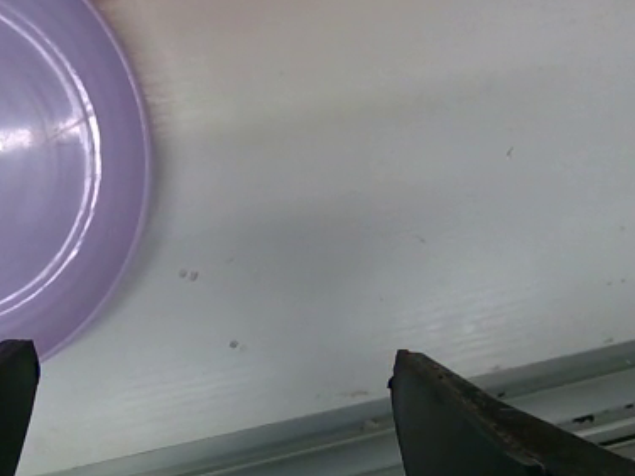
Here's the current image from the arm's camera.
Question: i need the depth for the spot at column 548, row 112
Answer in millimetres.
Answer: 335 mm.

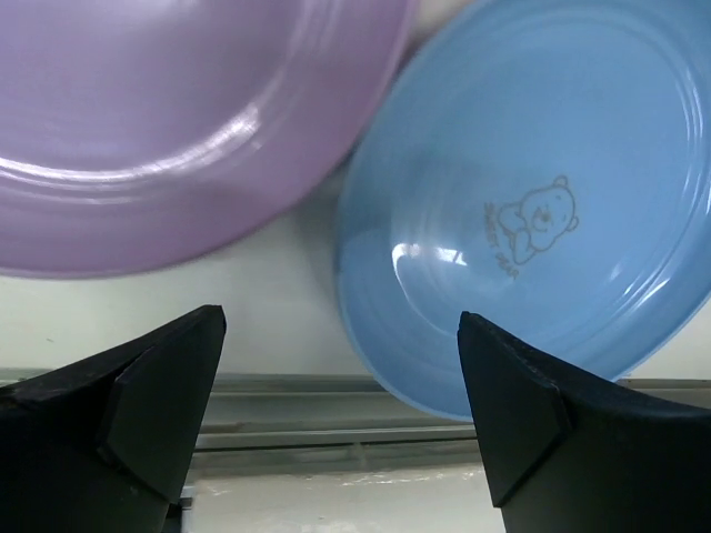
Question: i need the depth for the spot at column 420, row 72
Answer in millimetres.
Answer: 158 mm.

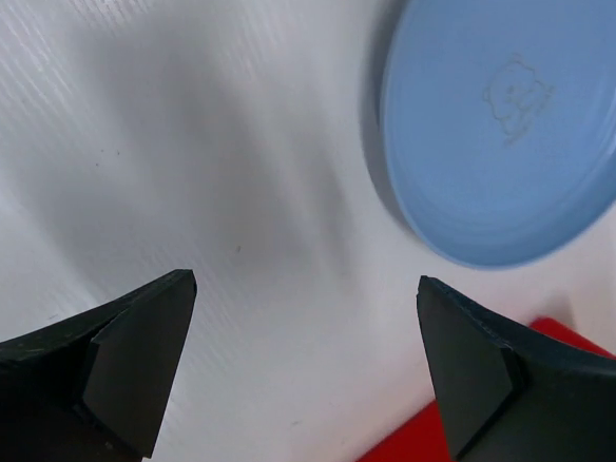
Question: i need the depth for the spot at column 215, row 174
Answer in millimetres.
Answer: 197 mm.

